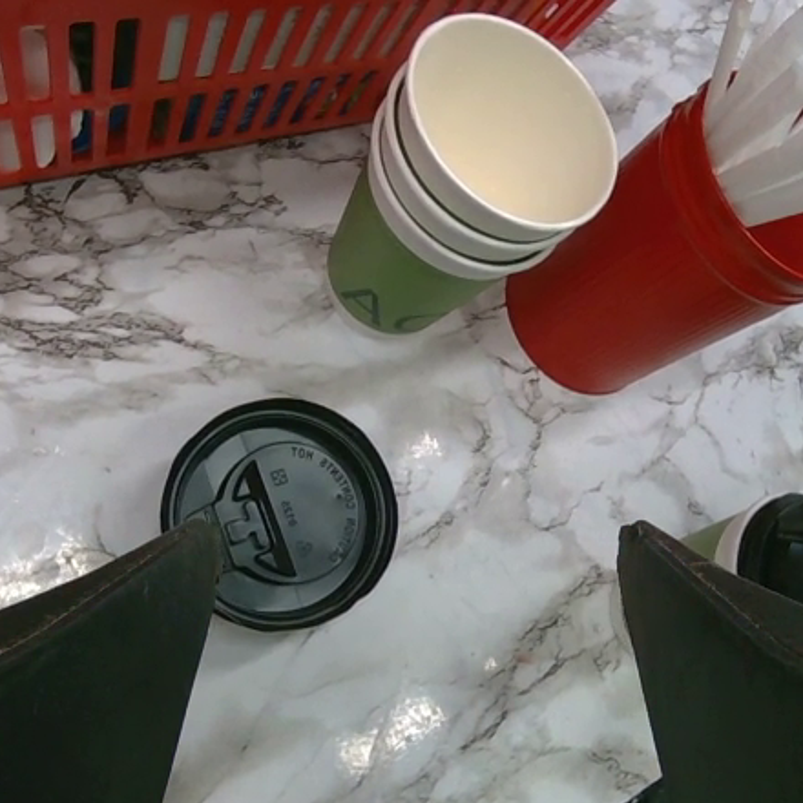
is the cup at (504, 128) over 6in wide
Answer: no
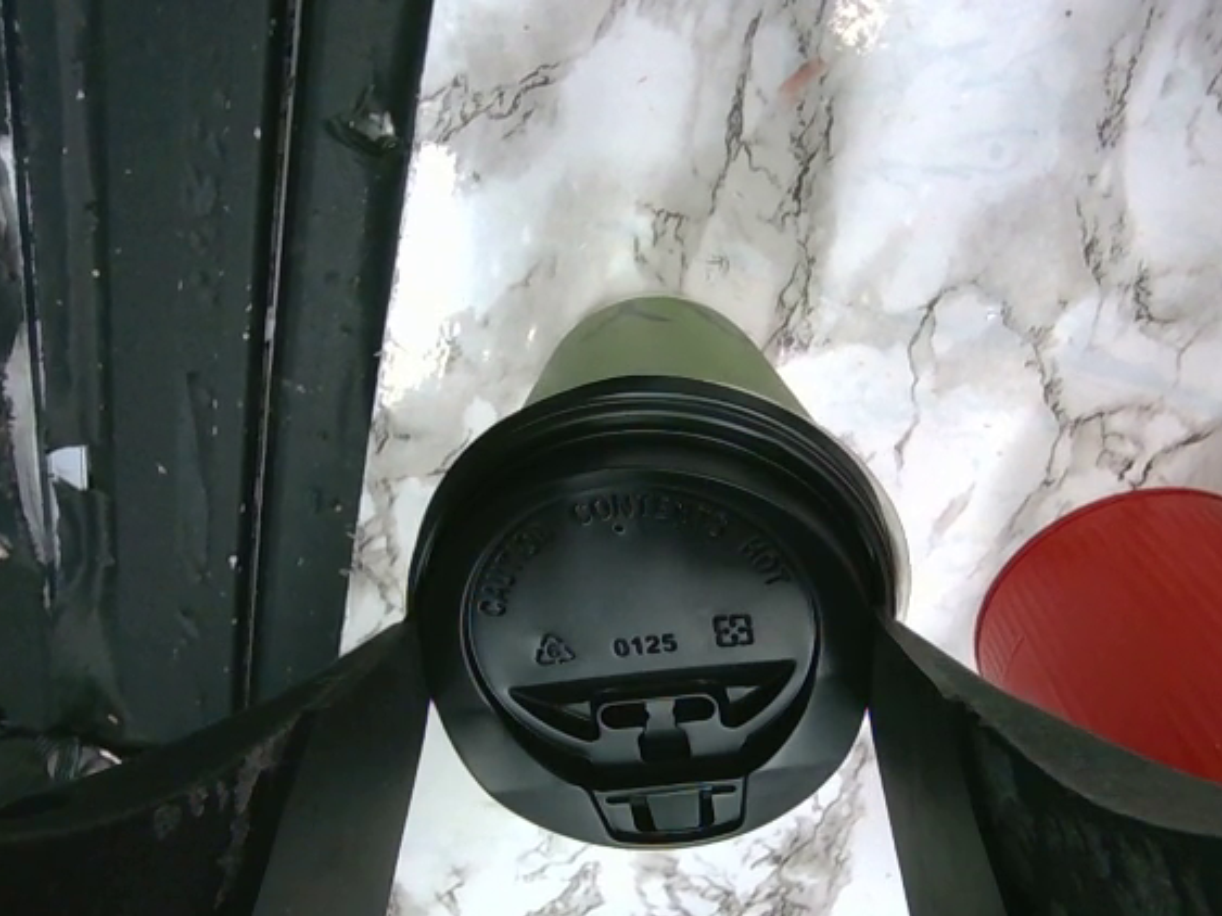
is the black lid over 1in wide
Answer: yes
